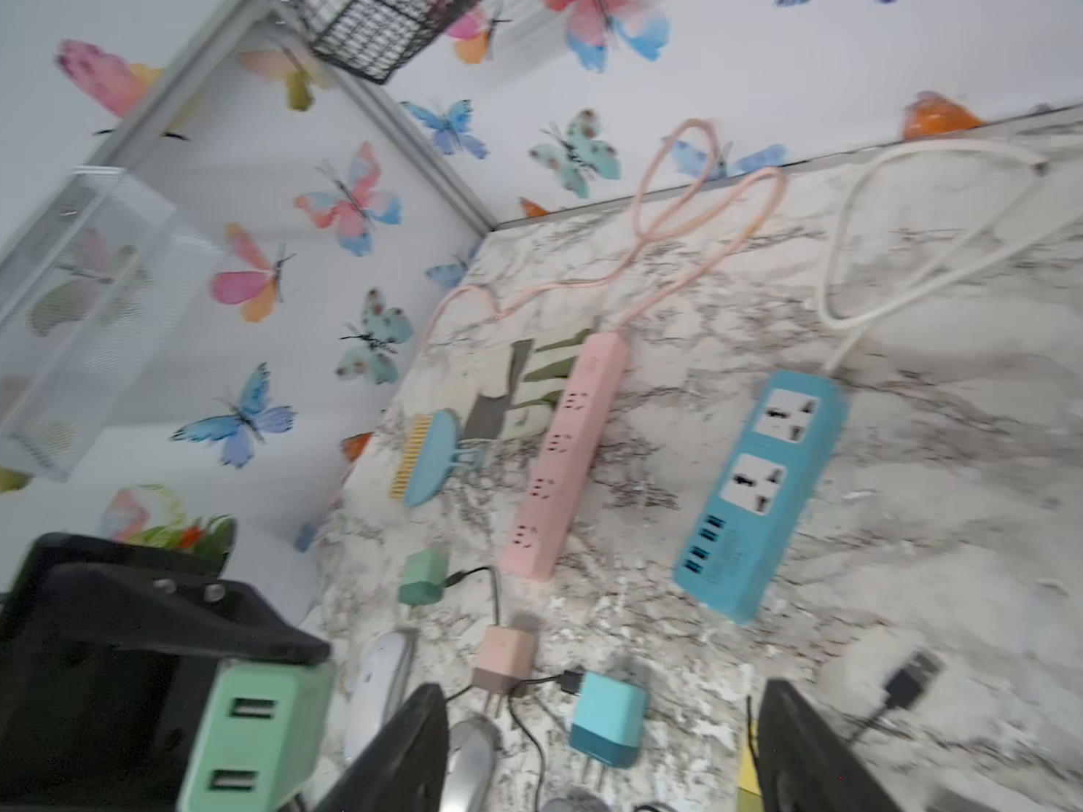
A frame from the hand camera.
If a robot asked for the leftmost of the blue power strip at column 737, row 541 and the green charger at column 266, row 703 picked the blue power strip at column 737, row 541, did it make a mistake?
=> yes
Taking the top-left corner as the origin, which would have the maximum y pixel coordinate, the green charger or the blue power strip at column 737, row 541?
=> the green charger
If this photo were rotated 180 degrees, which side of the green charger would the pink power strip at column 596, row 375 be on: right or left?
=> left
